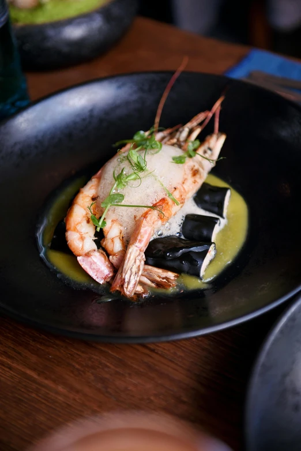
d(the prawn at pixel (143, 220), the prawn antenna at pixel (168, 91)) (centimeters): 12.6
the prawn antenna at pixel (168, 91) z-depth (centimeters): 50.9
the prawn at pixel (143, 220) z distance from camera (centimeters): 43.0
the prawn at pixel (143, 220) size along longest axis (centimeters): 14.3
